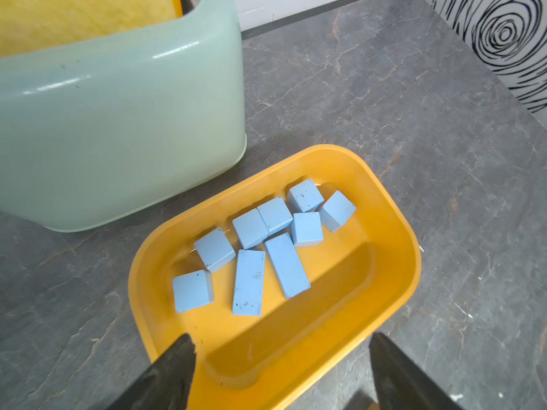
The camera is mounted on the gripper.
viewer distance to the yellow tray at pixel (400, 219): 23 centimeters
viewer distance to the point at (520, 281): 29 centimeters
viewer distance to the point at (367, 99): 35 centimeters
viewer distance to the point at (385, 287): 23 centimeters
